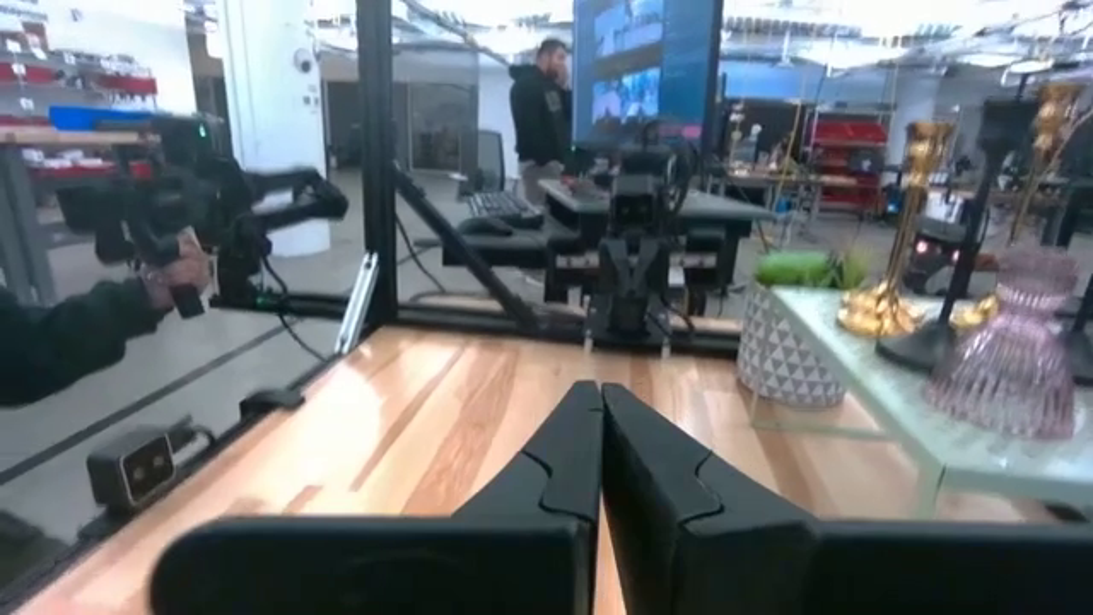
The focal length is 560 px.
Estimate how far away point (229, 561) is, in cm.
3.5
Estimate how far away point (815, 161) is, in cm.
459.9
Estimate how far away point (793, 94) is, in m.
4.491
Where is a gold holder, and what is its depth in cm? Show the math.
Location: (878, 315)
Endpoints: (871, 336), (951, 127)
Size in pixels = √((951 − 871)² + (336 − 127)²) = 224 px
Physical size ≈ 15.5 cm
Depth = focal length × physical size / size in pixels = 560 × 15.5 / 224 = 38.8 cm
